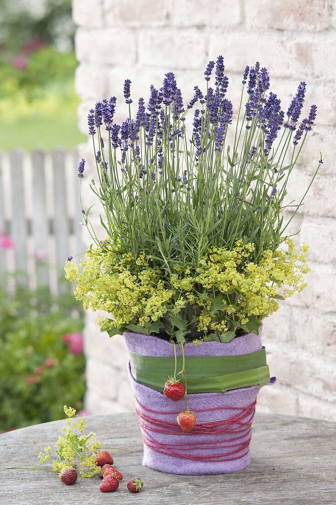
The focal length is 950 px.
(1) How wide is the lavender plant @ (195,210) from the gripper's point of view? Round it.
Solution: 1 ft
(2) Would a ruler show the flower pot @ (209,407) as wider than 0.4 ft? (Y/N)
Solution: Y
(3) Can you measure the sprig of lady's mantle on table @ (74,447) to the lavender plant @ (195,210)? Round it.
Solution: 1 ft
